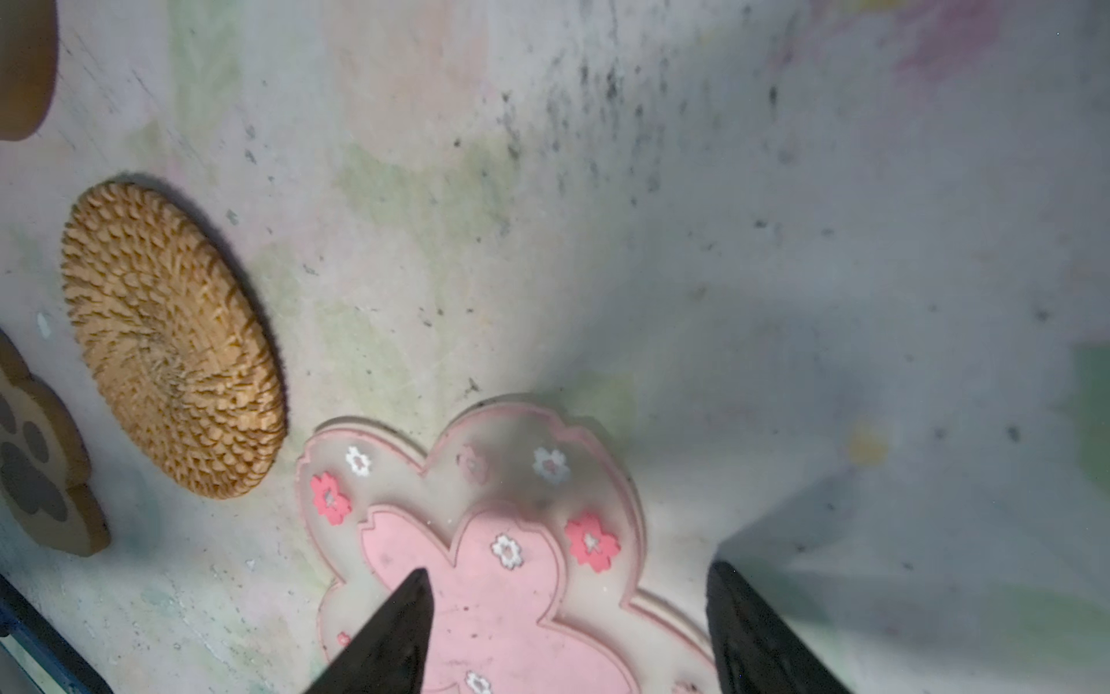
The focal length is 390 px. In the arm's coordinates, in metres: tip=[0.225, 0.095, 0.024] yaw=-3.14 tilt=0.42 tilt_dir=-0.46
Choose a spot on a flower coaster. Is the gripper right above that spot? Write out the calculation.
Flower coaster: pixel (514, 512)
Spot straight below the gripper: (577, 550)
Offset right in the picture ~ -0.018 m
Offset up in the picture ~ 0.007 m
Picture right, in the arm's axes = (cos(yaw), sin(yaw)) = (cos(-3.14), sin(-3.14)) = (-1.000, -0.002)
Picture up, in the arm's axes = (-sin(yaw), cos(yaw)) = (0.002, -1.000)
Move = offset right * picture right + offset up * picture up = -0.018 * (-1.000, -0.002) + 0.007 * (0.002, -1.000) = (0.018, -0.007) m
New position = tip + move = (0.225, 0.095) + (0.018, -0.007) = (0.243, 0.088) m
Distance to move = sqrt(0.018**2 + (-0.007)**2) = 0.019 m
Lined up (within 0.02 m)? 0.019 < 0.02, so yes
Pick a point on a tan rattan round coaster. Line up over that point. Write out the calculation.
Tan rattan round coaster: pixel (179, 357)
Spot straight below the gripper: (577, 550)
Offset right in the picture ~ -0.144 m
Offset up in the picture ~ 0.038 m
Picture right, in the arm's axes = (cos(yaw), sin(yaw)) = (cos(-3.14), sin(-3.14)) = (-1.000, -0.002)
Picture up, in the arm's axes = (-sin(yaw), cos(yaw)) = (0.002, -1.000)
Move = offset right * picture right + offset up * picture up = -0.144 * (-1.000, -0.002) + 0.038 * (0.002, -1.000) = (0.144, -0.038) m
New position = tip + move = (0.225, 0.095) + (0.144, -0.038) = (0.369, 0.057) m
Distance to move = sqrt(0.144**2 + (-0.038)**2) = 0.149 m
Already lined up (within 0.02 m)? 0.149 >= 0.02, so no
